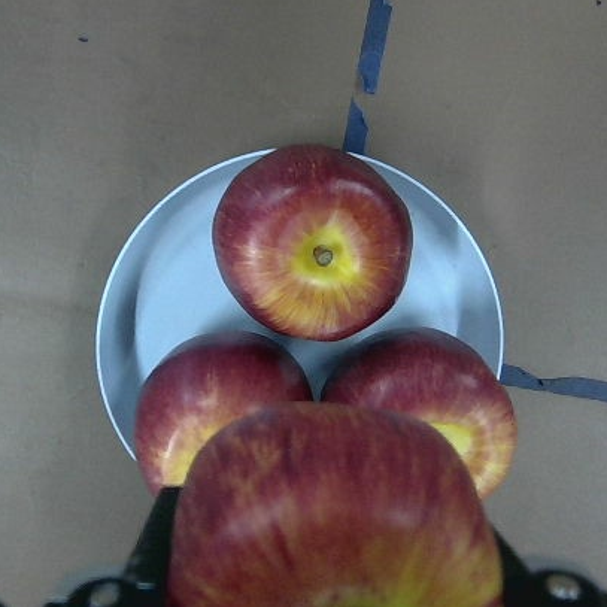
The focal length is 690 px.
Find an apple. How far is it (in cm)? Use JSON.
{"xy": [312, 233], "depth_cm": 24.8}
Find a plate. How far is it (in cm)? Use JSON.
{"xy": [167, 296], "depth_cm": 32.1}
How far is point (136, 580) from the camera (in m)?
0.111
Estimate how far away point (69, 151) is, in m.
0.315
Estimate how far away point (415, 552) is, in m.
0.104
